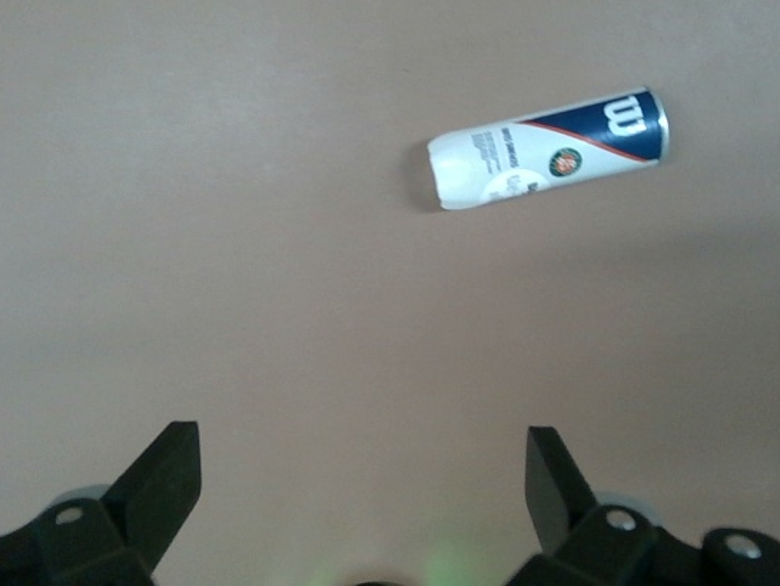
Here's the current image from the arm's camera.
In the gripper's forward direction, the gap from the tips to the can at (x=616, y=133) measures 34.5 centimeters.
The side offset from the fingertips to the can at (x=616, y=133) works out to 20.4 centimeters to the right.
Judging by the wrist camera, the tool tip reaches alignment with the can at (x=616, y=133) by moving up.
